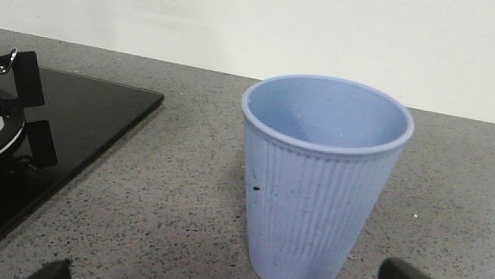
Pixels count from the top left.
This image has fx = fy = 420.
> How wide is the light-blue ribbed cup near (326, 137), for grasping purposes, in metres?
0.068 metres
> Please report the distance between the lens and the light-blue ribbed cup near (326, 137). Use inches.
9.7 inches
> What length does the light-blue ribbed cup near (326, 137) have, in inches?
4.5 inches
